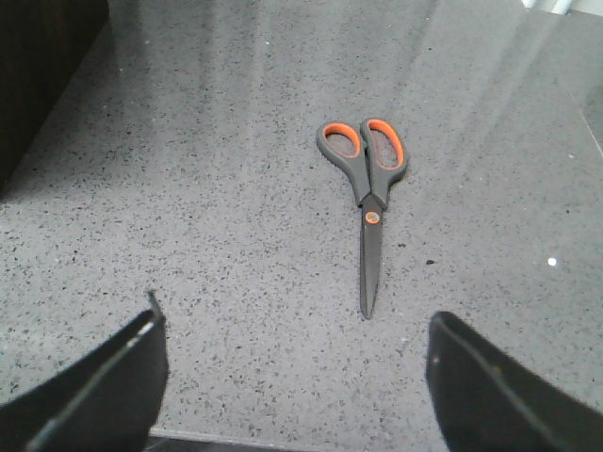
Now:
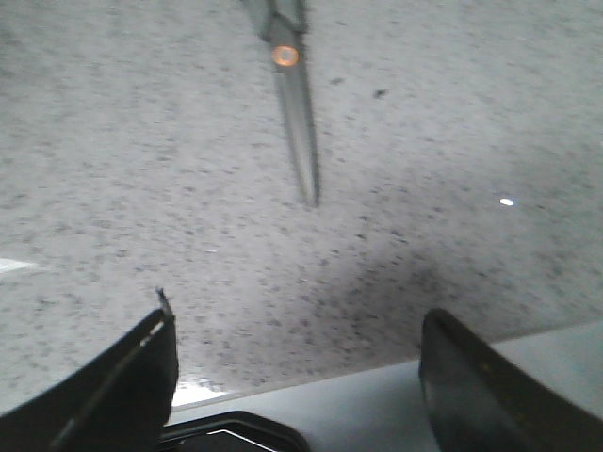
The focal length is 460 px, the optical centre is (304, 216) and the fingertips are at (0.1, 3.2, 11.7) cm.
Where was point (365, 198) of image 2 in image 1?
[406, 325]
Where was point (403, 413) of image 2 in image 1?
out of view
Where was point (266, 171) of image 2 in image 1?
[338, 283]
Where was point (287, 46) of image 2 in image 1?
[375, 212]
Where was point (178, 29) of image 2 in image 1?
[303, 183]
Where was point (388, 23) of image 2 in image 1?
[442, 224]
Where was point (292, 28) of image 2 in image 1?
[380, 205]
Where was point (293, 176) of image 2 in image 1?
[357, 293]
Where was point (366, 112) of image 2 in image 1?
[418, 270]
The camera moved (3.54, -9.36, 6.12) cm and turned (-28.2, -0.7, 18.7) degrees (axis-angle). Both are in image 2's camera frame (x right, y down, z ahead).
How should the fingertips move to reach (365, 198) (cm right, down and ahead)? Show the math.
In image 1: (406, 325)
Lens distortion: small
Without the rotation = (406, 325) rotated by (28.2, 0.7, -18.7) degrees = (407, 57)
Shift in y = 57 - 198 = -141 px
Pixels from centre = 57 - 216 = -159 px
Depth = (focal length · move down - pixels from centre · move ahead) / shift = (460 · (-9.36) - (-159) · 6.12) / (-141) = (-4305.6 - (-973.08)) / (-141) = -3332.52 / (-141) = 23.6 cm
Right of the camera = (x - centre x) · depth / focal length = (365 - 304) · 23.6 / 460 = 3.1 cm
Down from the camera = (y - centre y) · depth / focal length = (198 - 216) · 23.6 / 460 = -0.9 cm
Offset = (right, down, depth) - fingertips = (3.1, -0.9, 23.6) - (0.1, 3.2, 11.7) = (3.0, -4.1, 11.9) cm
Would the fingertips close on that exact spot? no
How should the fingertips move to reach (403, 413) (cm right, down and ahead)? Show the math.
In image 1: out of view, so can't triangulate
Depth by eye ≈ 21.5 cm
Right of the camera = (x - centre x) · depth / focal length = (403 - 304) · 21.5 / 460 = 4.6 cm
Down from the camera = (y - centre y) · depth / focal length = (413 - 216) · 21.5 / 460 = 9.2 cm
Offset = (right, down, depth) - fingertips = (4.6, 9.2, 21.5) - (0.1, 3.2, 11.7) = (4.5, 6.0, 9.8) cm
Would the fingertips close on that exact spot? no
